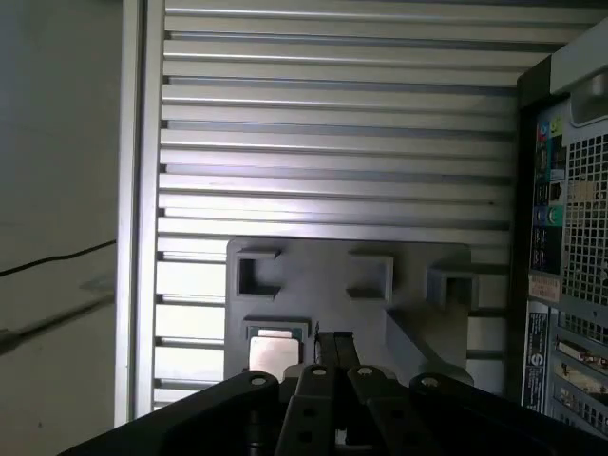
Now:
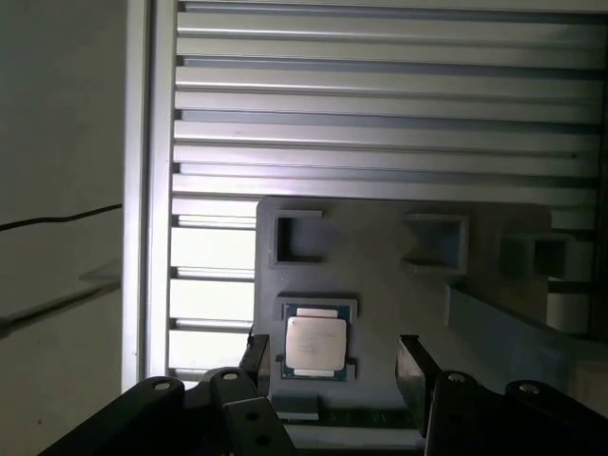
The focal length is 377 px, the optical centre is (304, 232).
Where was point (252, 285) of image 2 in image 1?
[223, 310]
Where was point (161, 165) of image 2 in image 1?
[148, 211]
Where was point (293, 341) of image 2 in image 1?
[255, 357]
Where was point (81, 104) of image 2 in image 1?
[82, 123]
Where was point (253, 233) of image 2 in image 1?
[224, 266]
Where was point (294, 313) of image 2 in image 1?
[256, 334]
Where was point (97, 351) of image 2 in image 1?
[96, 358]
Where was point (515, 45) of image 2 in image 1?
[441, 112]
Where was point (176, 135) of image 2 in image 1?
[161, 185]
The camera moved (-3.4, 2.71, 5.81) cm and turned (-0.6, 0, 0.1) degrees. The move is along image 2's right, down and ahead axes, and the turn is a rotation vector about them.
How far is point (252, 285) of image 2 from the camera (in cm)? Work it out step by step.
Match in image 1: (223, 310)
Lens distortion: small
With the camera's turn undone = (223, 310) rotated by (0.6, 0, -0.1) degrees = (223, 306)
Parallax in x = 223 − 252 = -29 px
Pixels from centre = 223 − 304 = -81 px
Depth = (focal length × move right − pixels from centre × move ahead) ÷ parallax = (377 × (-3.4) − (-81) × 5.81) ÷ (-29) = (-1281.8 − (-470.61)) ÷ (-29) = -811.19 ÷ (-29) = 28.0 cm
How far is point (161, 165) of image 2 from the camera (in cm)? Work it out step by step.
Match in image 1: (148, 211)
Lens distortion: small
With the camera's turn undone = (148, 211) rotated by (0.6, 0, -0.1) degrees = (148, 207)
Parallax in y = 207 − 165 = 42 px
Pixels from centre = 207 − 232 = -25 px
Depth = (focal length × move down − pixels from centre × move ahead) ÷ parallax = (377 × 2.71 − (-25) × 5.81) ÷ 42 = (1021.67 − (-145.25)) ÷ 42 = 1166.92 ÷ 42 = 27.8 cm
